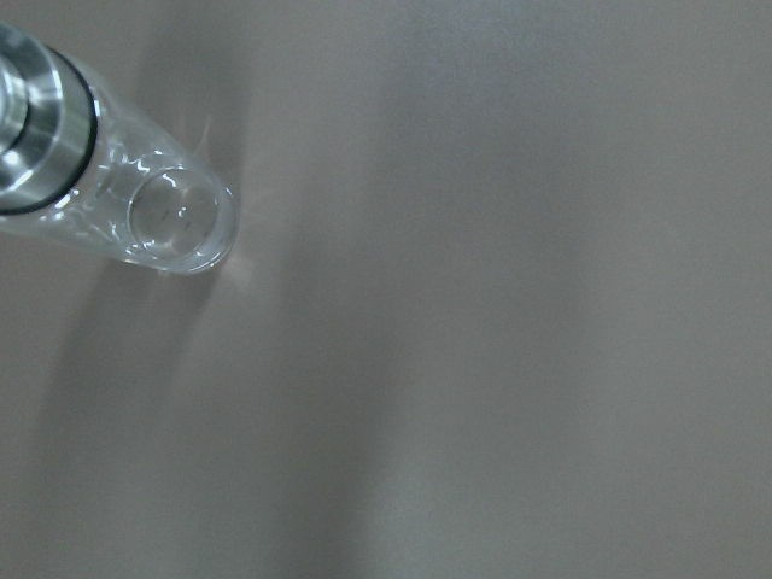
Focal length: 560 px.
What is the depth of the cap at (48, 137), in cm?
15.5
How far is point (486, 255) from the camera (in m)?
0.317
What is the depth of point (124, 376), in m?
0.313
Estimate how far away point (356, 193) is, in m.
0.318
